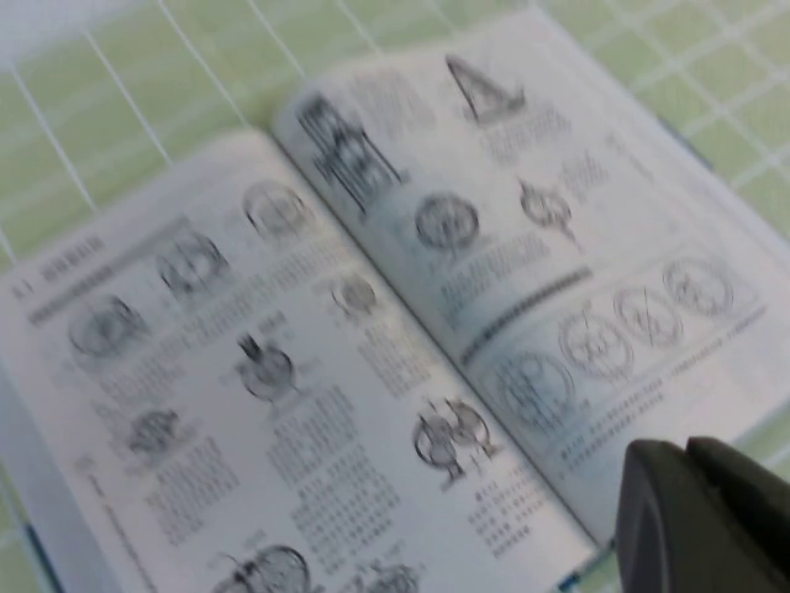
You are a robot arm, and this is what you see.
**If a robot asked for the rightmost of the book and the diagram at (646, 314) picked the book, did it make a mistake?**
yes

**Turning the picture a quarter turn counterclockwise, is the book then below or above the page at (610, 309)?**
below

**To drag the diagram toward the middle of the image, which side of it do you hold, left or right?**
left

